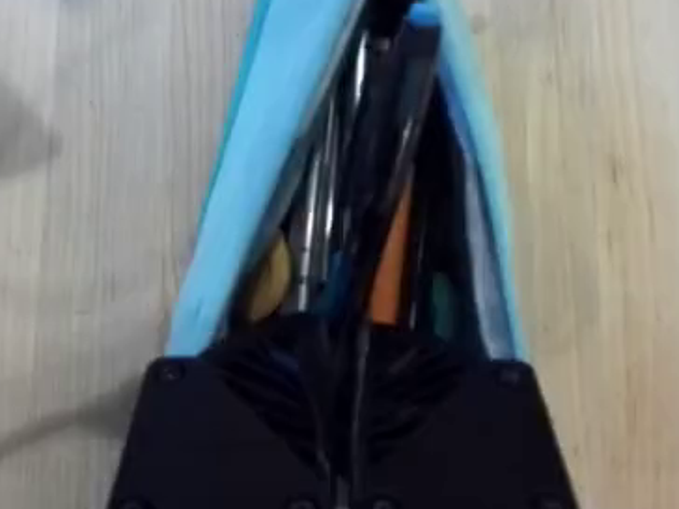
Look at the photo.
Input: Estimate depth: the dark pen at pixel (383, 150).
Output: roughly 0.153 m
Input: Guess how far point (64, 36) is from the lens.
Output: roughly 0.276 m
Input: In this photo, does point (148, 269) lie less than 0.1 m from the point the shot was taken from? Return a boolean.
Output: false
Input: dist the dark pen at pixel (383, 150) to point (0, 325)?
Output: roughly 0.180 m
